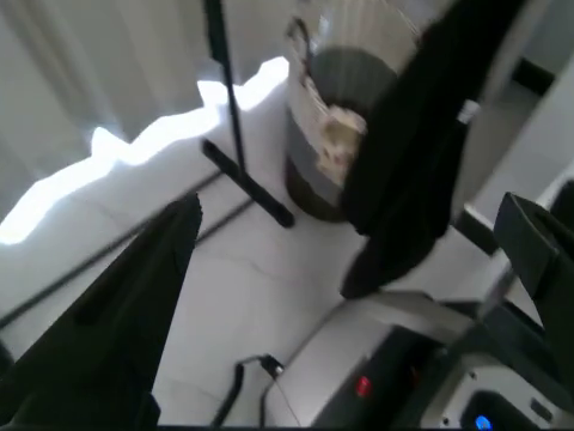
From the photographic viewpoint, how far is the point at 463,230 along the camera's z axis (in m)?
1.08

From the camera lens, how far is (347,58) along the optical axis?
1.09 m

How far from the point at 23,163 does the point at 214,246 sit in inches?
21.44

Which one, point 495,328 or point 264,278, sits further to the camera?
point 264,278

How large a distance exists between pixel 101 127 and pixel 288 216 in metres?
0.61

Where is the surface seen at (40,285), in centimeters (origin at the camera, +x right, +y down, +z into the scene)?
(-60.7, 17.4, 101.0)

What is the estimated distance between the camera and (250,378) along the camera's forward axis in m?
0.89

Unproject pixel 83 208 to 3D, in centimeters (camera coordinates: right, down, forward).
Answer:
(-55.9, -1.8, 112.3)

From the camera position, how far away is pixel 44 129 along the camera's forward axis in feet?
3.54

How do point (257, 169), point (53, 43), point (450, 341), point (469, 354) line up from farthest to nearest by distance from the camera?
point (257, 169) → point (53, 43) → point (450, 341) → point (469, 354)

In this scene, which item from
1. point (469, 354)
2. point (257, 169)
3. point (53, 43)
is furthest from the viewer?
point (257, 169)

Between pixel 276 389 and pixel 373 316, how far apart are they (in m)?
0.21

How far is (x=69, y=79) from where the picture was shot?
103.6 centimetres

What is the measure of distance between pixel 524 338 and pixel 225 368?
2.165 feet

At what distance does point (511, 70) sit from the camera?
1.36 meters

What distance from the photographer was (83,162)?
1.19 metres

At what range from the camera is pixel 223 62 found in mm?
815

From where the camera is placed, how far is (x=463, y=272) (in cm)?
103.8

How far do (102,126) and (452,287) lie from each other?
109.0 cm

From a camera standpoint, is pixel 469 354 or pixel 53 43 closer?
pixel 469 354

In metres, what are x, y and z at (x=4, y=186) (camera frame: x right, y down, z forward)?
(-0.734, -0.076, 1.074)

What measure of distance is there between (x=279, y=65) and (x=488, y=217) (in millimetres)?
916

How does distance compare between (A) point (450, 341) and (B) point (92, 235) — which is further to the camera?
(B) point (92, 235)
